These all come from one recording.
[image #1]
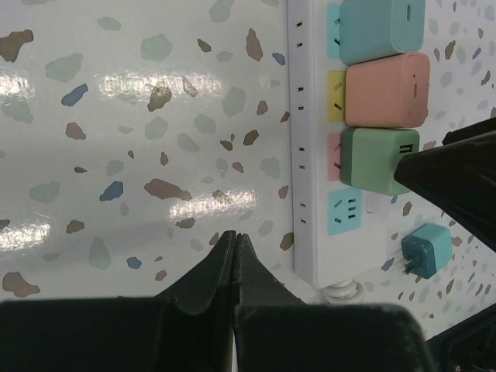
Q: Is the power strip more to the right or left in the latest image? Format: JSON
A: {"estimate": "right"}
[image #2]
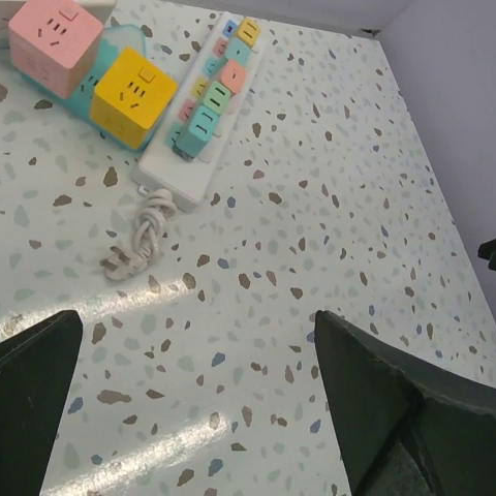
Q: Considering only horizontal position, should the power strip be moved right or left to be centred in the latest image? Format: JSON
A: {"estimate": "right"}
